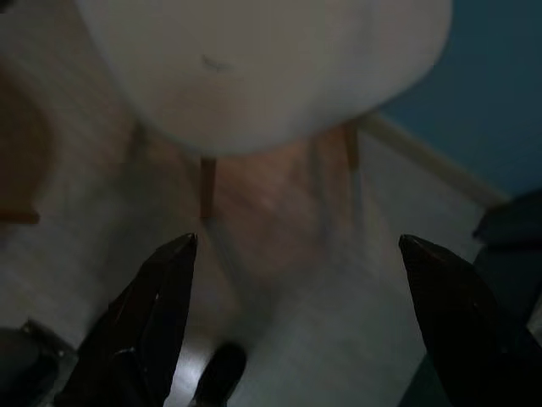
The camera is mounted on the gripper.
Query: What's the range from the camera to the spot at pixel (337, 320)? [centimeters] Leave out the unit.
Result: 67.9
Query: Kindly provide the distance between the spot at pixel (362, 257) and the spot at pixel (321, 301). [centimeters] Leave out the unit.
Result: 12.6
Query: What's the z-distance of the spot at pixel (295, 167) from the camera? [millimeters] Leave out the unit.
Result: 737
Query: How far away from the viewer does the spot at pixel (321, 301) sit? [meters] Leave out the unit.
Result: 0.685
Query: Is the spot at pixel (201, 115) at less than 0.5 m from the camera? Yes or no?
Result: yes
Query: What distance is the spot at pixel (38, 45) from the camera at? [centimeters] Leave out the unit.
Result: 85.2
